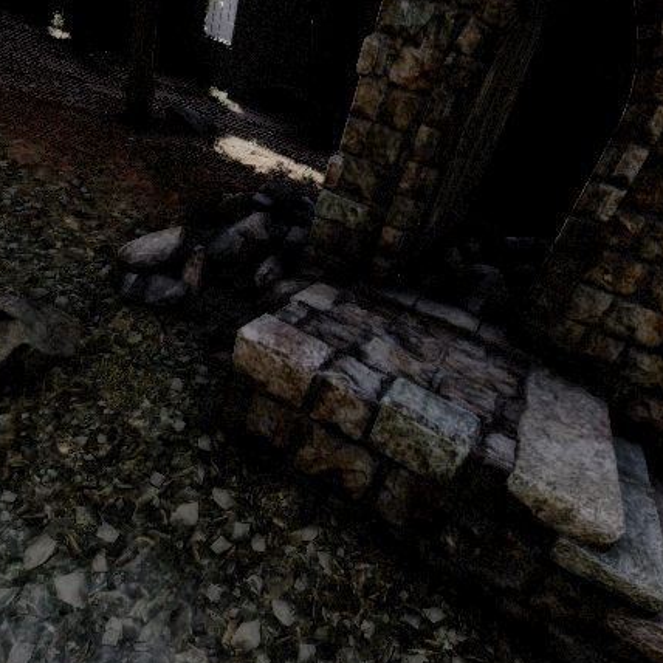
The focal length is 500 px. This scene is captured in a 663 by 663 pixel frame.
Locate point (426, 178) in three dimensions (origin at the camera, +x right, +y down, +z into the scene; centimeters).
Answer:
(107, -177, 590)

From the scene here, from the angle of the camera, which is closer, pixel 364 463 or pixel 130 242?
pixel 364 463

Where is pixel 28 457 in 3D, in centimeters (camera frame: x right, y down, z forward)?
(-280, 116, 430)

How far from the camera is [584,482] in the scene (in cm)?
417

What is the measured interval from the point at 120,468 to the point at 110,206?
4.71 metres

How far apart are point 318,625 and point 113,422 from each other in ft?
8.83

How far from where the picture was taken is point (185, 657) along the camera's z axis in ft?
11.7

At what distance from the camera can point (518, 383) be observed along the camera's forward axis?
17.9ft

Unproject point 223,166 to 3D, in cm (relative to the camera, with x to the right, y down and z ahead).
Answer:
(-220, -332, 984)

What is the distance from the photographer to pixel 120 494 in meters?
4.31

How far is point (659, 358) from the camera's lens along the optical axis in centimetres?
555

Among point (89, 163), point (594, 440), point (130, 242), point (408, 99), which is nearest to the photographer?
point (594, 440)

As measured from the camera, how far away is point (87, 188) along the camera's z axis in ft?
25.3

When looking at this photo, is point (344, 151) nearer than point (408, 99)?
No

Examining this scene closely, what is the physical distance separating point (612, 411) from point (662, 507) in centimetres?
105

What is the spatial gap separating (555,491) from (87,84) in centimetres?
1369

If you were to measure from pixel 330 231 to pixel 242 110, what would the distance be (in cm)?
1325

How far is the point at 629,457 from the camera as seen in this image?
5.36m

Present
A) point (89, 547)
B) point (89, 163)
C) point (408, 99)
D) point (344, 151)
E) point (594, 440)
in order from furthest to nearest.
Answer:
point (89, 163) > point (344, 151) > point (408, 99) > point (594, 440) > point (89, 547)

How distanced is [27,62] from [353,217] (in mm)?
11672

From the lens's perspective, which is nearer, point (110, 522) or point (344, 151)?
point (110, 522)

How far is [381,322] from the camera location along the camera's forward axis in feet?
18.9

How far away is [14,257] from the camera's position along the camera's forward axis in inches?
241
